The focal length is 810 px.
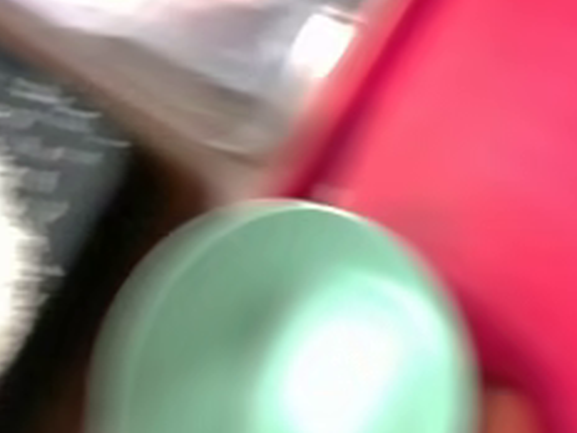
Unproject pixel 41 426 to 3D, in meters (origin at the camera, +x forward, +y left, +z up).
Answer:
(0.347, 0.093, -0.082)

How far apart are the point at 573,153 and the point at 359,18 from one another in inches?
3.85

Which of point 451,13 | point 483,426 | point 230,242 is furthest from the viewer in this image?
point 451,13

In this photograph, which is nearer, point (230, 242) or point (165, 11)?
point (230, 242)

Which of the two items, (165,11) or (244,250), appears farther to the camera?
(165,11)

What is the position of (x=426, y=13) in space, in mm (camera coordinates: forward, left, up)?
(302, -53, 77)

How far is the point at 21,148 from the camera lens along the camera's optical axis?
38.1 centimetres

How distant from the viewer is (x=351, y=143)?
1.009 ft

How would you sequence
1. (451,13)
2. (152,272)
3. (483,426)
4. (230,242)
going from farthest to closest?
(152,272)
(451,13)
(230,242)
(483,426)

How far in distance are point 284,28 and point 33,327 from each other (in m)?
0.151

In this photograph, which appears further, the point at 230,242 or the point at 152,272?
the point at 152,272

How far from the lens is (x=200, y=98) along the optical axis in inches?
13.47

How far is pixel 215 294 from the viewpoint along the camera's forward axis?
0.943 ft

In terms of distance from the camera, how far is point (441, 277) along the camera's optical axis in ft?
0.920

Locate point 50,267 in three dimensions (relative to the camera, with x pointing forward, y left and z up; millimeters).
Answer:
(359, 92, -21)

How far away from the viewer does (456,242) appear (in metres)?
0.280

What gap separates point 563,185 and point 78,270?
193mm

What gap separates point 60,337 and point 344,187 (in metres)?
0.130

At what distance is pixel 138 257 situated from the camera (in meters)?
0.342

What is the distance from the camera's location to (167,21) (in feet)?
1.071

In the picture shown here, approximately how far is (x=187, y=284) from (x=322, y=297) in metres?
0.048

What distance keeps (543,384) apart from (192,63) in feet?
0.611

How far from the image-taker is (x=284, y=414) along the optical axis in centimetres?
29.6
